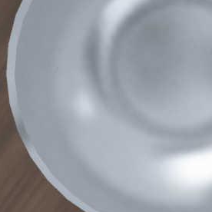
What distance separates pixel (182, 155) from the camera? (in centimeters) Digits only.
20
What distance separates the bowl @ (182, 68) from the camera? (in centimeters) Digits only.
20
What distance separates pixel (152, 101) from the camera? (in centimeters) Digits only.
20
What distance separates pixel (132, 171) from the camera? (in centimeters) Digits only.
20
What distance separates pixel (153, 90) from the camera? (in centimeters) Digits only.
20
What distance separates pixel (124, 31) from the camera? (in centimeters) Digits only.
19
